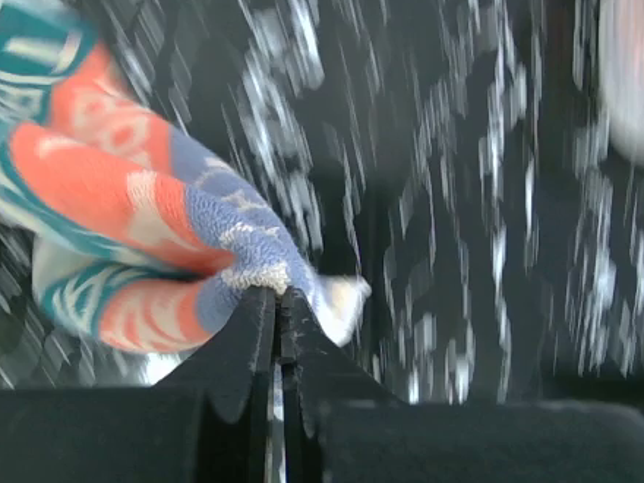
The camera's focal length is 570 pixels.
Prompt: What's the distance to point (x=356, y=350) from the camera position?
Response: Around 10.1 cm

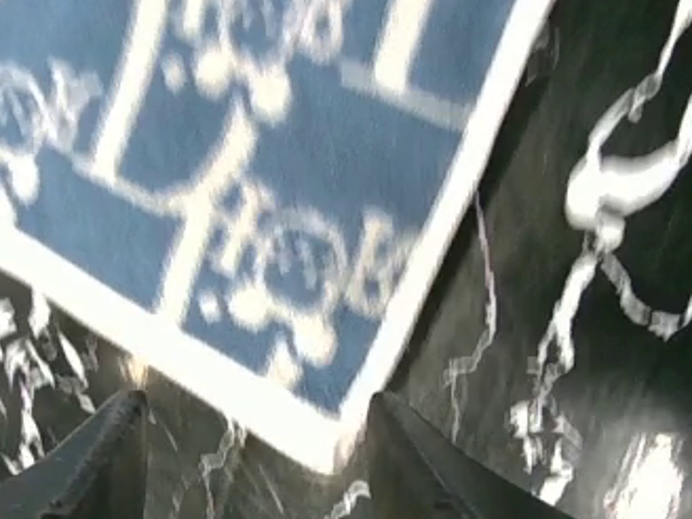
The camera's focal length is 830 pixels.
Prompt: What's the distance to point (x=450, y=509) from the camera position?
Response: Around 9.2 cm

